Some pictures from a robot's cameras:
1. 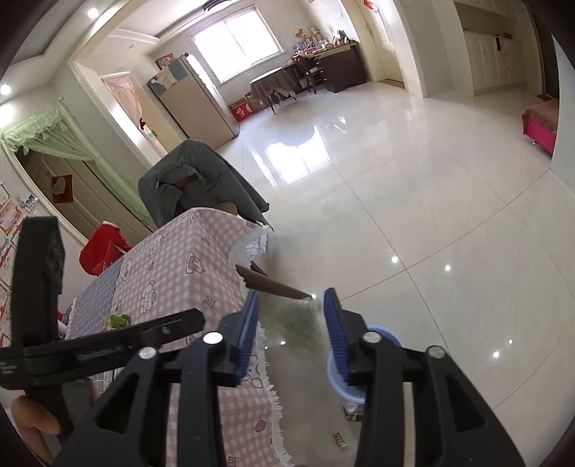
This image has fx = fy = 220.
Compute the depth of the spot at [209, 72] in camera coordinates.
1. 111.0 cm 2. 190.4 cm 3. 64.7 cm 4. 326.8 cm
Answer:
4
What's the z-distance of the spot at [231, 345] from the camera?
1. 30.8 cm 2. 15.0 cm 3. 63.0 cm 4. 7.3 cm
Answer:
4
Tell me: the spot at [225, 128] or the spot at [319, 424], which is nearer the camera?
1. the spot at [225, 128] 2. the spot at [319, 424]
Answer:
2
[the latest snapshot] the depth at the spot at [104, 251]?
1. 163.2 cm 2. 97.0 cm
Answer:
2
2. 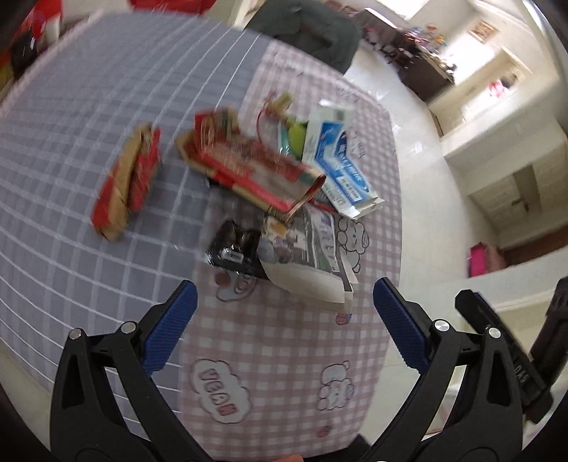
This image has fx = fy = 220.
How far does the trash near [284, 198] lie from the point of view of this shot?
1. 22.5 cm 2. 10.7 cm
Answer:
1
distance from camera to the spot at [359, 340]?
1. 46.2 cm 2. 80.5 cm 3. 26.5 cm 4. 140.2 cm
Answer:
3
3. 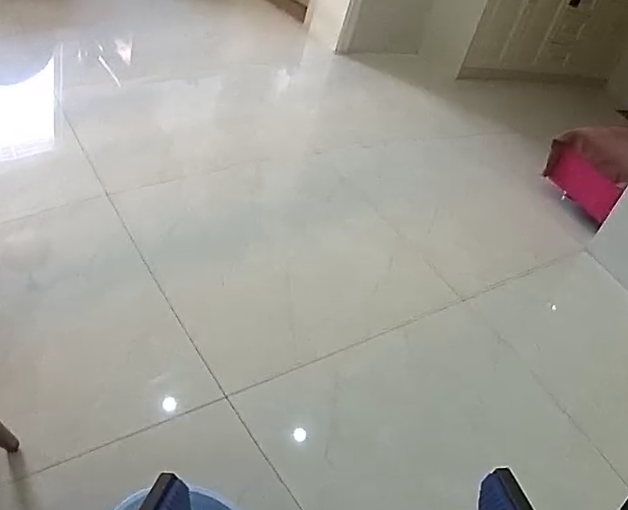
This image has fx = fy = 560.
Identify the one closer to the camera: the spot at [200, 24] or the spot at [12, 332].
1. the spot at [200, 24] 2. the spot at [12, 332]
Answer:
2
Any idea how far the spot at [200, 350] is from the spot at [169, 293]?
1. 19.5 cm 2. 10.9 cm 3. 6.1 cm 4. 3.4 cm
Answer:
1
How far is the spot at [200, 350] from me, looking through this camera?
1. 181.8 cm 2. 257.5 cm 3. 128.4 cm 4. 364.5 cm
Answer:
3
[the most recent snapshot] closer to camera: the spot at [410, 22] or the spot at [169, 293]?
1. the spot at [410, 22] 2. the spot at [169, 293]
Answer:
2
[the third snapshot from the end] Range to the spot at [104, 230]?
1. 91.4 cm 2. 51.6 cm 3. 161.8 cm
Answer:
1
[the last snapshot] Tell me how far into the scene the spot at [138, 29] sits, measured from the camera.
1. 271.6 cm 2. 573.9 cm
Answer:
1
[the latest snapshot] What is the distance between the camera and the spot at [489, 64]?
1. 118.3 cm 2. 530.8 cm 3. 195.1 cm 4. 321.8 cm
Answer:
4
